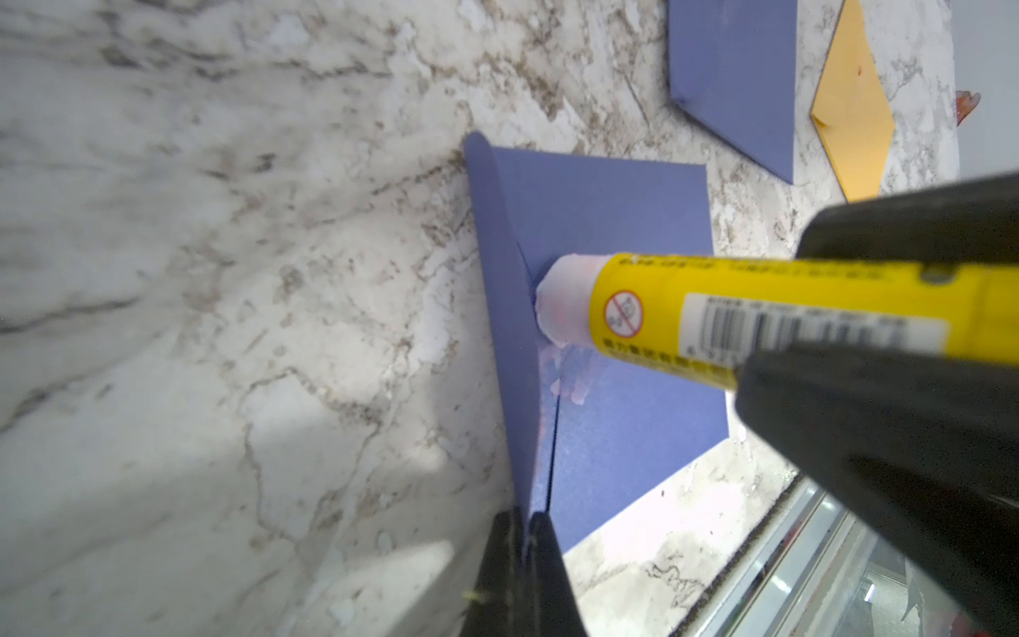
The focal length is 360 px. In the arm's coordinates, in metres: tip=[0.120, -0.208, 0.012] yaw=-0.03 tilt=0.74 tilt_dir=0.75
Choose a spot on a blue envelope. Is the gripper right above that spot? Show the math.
Blue envelope: at (610, 423)
Going straight down, the gripper lands at: (508, 521)
Offset right in the picture ≈ 0.037 m
Offset up in the picture ≈ 0.021 m
Picture right, in the arm's axes = (cos(yaw), sin(yaw)) = (cos(-0.03), sin(-0.03)) = (1.000, -0.030)
Picture up, in the arm's axes = (-sin(yaw), cos(yaw)) = (0.030, 1.000)
Move = offset right × picture right + offset up × picture up = 0.037 × (1.000, -0.030) + 0.021 × (0.030, 1.000) = (0.038, 0.020) m
New position = tip + move = (0.120, -0.208) + (0.038, 0.020) = (0.158, -0.188) m
Distance to move = √(0.038² + 0.020²) = 0.043 m
Lined up (within 0.02 m)? 0.043 ≥ 0.02, so no
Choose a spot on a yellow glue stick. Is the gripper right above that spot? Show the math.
Yellow glue stick: at (677, 315)
Going straight down, the gripper lands at: (508, 521)
Offset right in the picture ≈ 0.007 m
Offset up in the picture ≈ 0.051 m
Picture right, in the arm's axes = (cos(yaw), sin(yaw)) = (cos(-0.03), sin(-0.03)) = (1.000, -0.030)
Picture up, in the arm's axes = (-sin(yaw), cos(yaw)) = (0.030, 1.000)
Move = offset right × picture right + offset up × picture up = 0.007 × (1.000, -0.030) + 0.051 × (0.030, 1.000) = (0.009, 0.051) m
New position = tip + move = (0.120, -0.208) + (0.009, 0.051) = (0.129, -0.157) m
Distance to move = √(0.009² + 0.051²) = 0.052 m
Lined up (within 0.02 m)? 0.052 ≥ 0.02, so no
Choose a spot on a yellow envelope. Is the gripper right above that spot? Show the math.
Yellow envelope: at (851, 111)
Going straight down, the gripper lands at: (508, 521)
Offset right in the picture ≈ 0.262 m
Offset up in the picture ≈ 0.186 m
Picture right, in the arm's axes = (cos(yaw), sin(yaw)) = (cos(-0.03), sin(-0.03)) = (1.000, -0.030)
Picture up, in the arm's axes = (-sin(yaw), cos(yaw)) = (0.030, 1.000)
Move = offset right × picture right + offset up × picture up = 0.262 × (1.000, -0.030) + 0.186 × (0.030, 1.000) = (0.268, 0.178) m
New position = tip + move = (0.120, -0.208) + (0.268, 0.178) = (0.388, -0.030) m
Distance to move = √(0.268² + 0.178²) = 0.322 m
Lined up (within 0.02 m)? 0.322 ≥ 0.02, so no
